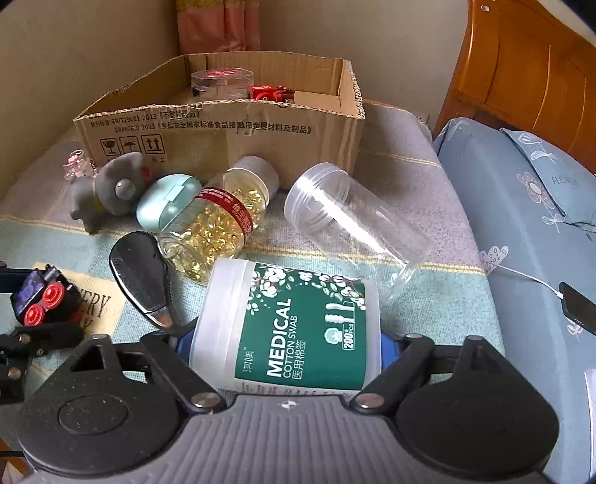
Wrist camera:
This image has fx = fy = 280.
(1) When the grey elephant toy near (114, 192) is spotted before the green label near (305, 321) during a straight side-to-side glance across the photo, toward which side, right or left, is the glance moving? Format: JSON
Solution: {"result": "right"}
(2) A hand sweeping in sideways from the left side of the frame would come level with which one first, the green label near (305, 321) or the grey elephant toy near (114, 192)? Format: JSON
Solution: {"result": "the grey elephant toy"}
(3) Should someone behind the camera, looking the same way, grab the cardboard box near (154, 116) with their left or right hand if they want to reach across their body? Format: JSON
Solution: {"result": "right"}
(4) If the green label near (305, 321) and the red toy near (265, 93) swapped places, would the green label near (305, 321) look smaller to the camera afterward? Format: JSON
Solution: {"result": "yes"}
(5) Pulling the cardboard box near (154, 116) to centre it in the picture: is the leading edge its left or right side? Format: JSON
Solution: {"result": "right"}
(6) If an editor dragged the two together until they overlapped, respecting occlusion by depth, which of the grey elephant toy near (114, 192) or the red toy near (265, 93) would get covered? Format: JSON
Solution: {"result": "the red toy"}
